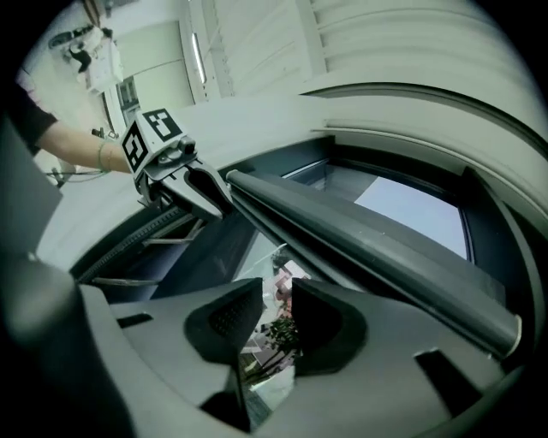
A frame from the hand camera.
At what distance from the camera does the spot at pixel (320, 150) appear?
69.3 cm.
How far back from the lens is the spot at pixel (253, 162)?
50.4 cm.
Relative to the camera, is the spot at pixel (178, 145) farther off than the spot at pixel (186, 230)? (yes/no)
No.
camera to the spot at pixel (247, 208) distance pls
30.7 cm.
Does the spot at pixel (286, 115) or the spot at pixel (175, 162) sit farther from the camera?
The spot at pixel (286, 115).
